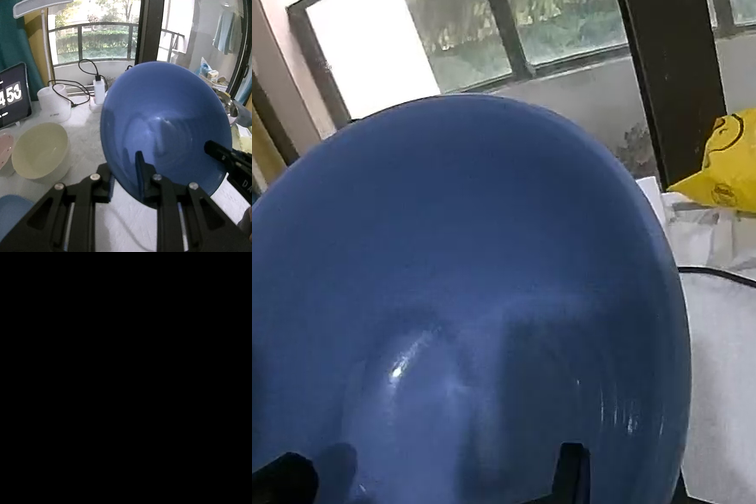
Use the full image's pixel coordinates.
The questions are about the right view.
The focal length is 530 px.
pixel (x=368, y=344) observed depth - 19.9 centimetres
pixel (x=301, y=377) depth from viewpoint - 18.7 centimetres
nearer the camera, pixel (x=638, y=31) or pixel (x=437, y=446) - pixel (x=437, y=446)
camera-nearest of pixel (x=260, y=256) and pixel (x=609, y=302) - pixel (x=609, y=302)
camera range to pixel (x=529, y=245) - 17.5 centimetres
